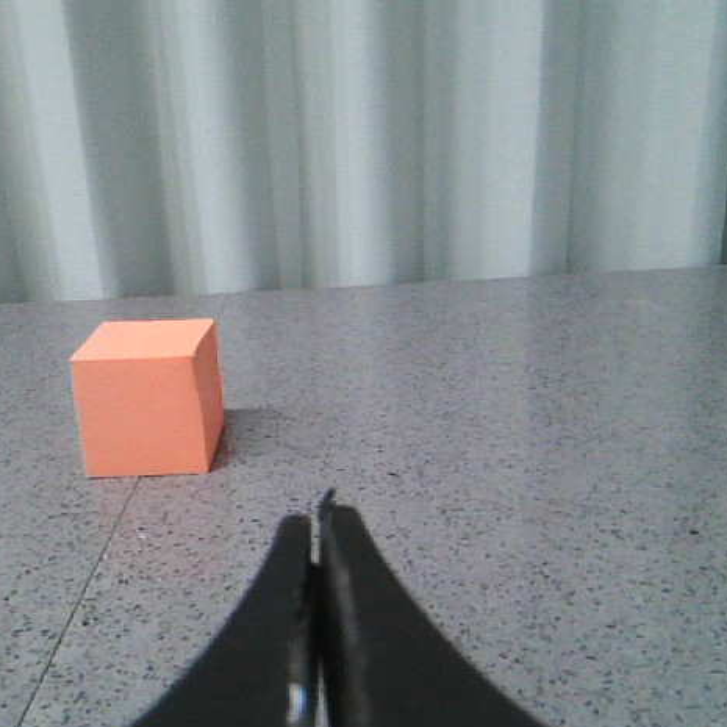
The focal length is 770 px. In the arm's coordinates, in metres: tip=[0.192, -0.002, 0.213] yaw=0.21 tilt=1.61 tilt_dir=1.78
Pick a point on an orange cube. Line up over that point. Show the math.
Orange cube: pixel (146, 397)
Spot straight below the gripper: below the image
Gap right in the image ≈ -0.086 m
Gap up in the image ≈ 0.239 m
Image right, in the arm's axes = (cos(yaw), sin(yaw)) = (cos(0.21), sin(0.21)) = (0.978, 0.208)
Image up, in the arm's axes = (-sin(yaw), cos(yaw)) = (-0.208, 0.978)
Move = gap right × image right + gap up × image up = -0.086 × (0.978, 0.208) + 0.239 × (-0.208, 0.978) = (-0.134, 0.216) m
Target = tip + move = (0.192, -0.002) + (-0.134, 0.216) = (0.058, 0.214) m
Length of the move = √((-0.134)² + 0.216²) = 0.254 m
Lined up before moving (within 0.02 m)? 0.254 ≥ 0.02, so no
